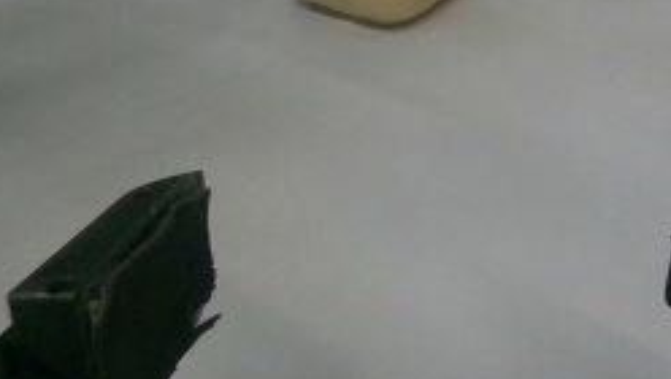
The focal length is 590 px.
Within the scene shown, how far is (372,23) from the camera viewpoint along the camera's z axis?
30.7 centimetres

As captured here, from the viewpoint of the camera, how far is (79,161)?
0.782 ft

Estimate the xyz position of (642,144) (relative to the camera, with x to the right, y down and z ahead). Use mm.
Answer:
(119, -17, 218)

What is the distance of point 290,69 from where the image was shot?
27.9 centimetres

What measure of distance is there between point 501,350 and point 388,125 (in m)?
0.109

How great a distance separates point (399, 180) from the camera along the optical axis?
0.215 metres

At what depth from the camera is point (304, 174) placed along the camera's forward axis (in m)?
0.222

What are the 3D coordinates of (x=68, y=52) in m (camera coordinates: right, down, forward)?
(-0.134, -0.069, 0.305)

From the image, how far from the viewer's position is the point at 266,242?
198 mm

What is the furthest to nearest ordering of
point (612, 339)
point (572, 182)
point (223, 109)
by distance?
point (223, 109)
point (572, 182)
point (612, 339)

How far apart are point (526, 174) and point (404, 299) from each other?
7.2 centimetres

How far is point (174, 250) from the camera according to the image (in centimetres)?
8.3

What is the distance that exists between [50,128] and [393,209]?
153 millimetres

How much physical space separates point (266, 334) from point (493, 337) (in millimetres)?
65

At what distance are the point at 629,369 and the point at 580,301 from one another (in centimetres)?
2.3

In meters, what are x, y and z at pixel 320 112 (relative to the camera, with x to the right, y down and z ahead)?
(-0.006, -0.033, 0.251)

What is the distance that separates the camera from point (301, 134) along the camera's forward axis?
0.241 m

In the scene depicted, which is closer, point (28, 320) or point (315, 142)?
point (28, 320)

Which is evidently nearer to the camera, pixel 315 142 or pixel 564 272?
pixel 564 272

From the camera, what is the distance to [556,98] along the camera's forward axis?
24.6 centimetres

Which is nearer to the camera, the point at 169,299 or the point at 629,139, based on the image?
the point at 169,299

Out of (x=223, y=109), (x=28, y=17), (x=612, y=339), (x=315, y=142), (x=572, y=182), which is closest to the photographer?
(x=612, y=339)

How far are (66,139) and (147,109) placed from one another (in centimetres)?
3.4
